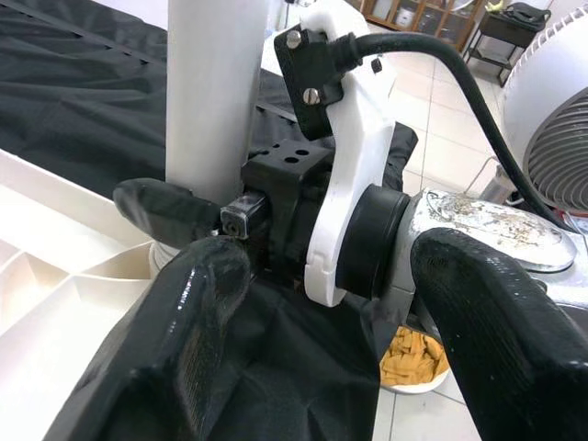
From the lens, the surface at (519, 299) is about 2.5 inches away.
From the lens, the surface at (238, 265) is about 3.7 inches away.
From the lens, the surface at (316, 378) is about 7.2 inches away.
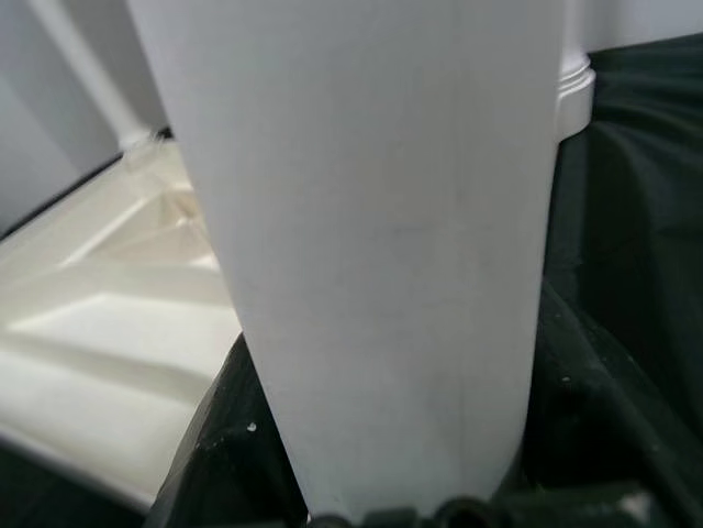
From the lens, the surface at (461, 399) is about 2.1 inches away.
From the lens, the surface at (271, 395) is about 2.2 inches away.
From the lens, the surface at (591, 271) is about 9.7 inches away.
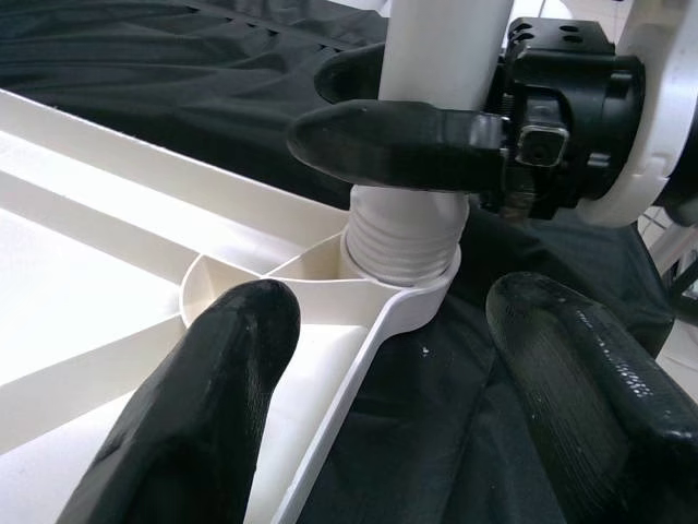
From the lens, the surface at (152, 146) is about 9.2 inches away.
From the lens, the surface at (577, 360) is about 2.6 inches away.
From the lens, the surface at (292, 30) is about 16.4 inches away.
